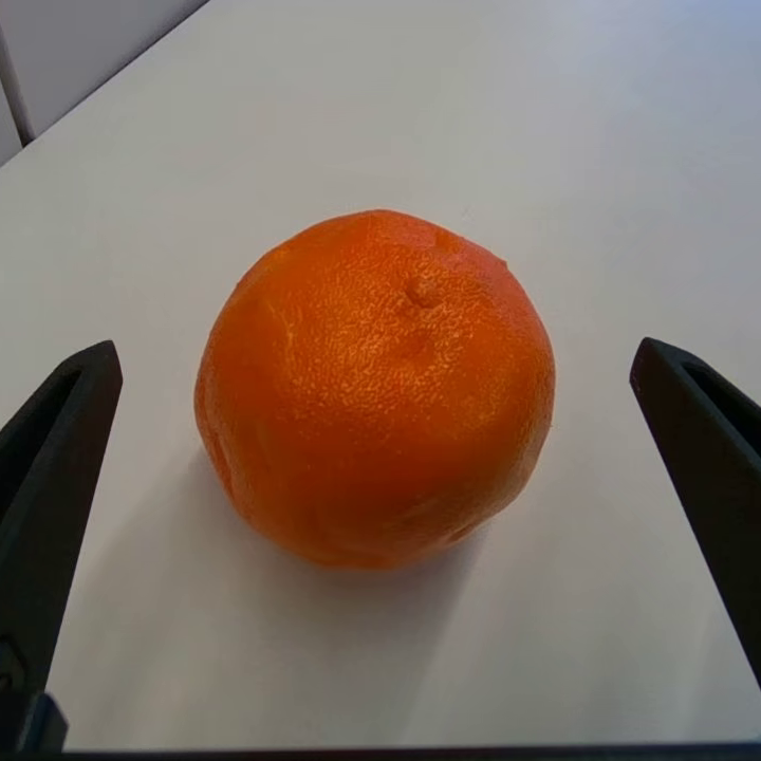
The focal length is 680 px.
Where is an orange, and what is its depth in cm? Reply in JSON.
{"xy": [372, 403], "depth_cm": 11.6}
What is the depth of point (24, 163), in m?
0.234
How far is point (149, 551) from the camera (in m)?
0.169
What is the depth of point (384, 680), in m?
0.159
